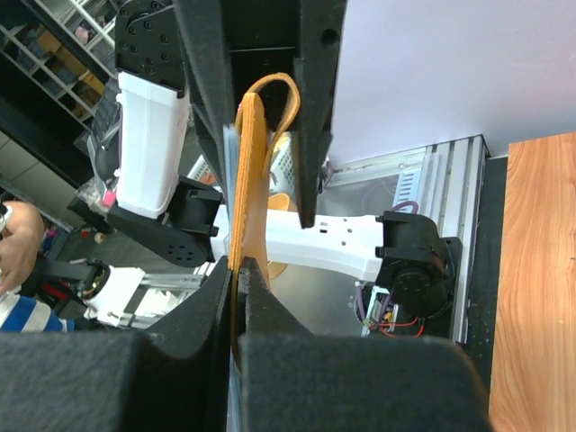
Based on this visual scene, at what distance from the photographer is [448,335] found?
0.482 m

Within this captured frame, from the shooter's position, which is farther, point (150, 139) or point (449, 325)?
point (449, 325)

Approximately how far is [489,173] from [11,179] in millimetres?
4435

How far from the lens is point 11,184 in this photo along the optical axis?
3.771m

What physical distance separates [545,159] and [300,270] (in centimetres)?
40.5

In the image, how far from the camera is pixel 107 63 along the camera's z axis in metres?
3.824

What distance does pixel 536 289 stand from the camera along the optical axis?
0.469 metres

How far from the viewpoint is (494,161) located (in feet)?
2.108

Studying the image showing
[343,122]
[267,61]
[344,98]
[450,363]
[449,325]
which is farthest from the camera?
[343,122]

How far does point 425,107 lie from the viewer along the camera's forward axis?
25.99 inches

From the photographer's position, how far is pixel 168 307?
852 mm

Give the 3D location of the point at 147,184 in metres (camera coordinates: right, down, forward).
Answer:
(-0.142, -0.032, 0.380)

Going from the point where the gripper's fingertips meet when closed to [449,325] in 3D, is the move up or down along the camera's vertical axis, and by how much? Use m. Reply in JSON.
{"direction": "down", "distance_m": 0.115}

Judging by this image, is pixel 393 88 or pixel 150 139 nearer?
pixel 150 139

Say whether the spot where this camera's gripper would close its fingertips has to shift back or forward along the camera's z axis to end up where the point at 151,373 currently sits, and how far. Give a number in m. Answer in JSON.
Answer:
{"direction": "back", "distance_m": 0.110}

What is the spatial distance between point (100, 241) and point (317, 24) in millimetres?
4035

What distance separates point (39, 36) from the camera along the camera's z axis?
3534 mm

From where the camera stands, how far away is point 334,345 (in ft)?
0.111

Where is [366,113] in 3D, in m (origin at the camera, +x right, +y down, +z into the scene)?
(0.139, -0.183, 0.706)

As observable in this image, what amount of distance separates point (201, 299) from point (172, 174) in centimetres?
30.8

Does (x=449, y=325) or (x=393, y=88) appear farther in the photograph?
(x=393, y=88)

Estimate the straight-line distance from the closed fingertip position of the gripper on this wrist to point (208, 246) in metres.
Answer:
0.310

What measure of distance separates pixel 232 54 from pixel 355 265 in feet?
1.026

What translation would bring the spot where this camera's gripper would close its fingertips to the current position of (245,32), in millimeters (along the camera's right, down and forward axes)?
(-1, -101, 23)

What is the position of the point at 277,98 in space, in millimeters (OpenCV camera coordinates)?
(-5, -57, 186)

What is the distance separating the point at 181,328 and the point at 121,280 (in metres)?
0.961

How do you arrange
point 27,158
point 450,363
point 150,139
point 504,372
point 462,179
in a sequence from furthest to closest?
point 27,158 > point 462,179 > point 504,372 > point 150,139 > point 450,363
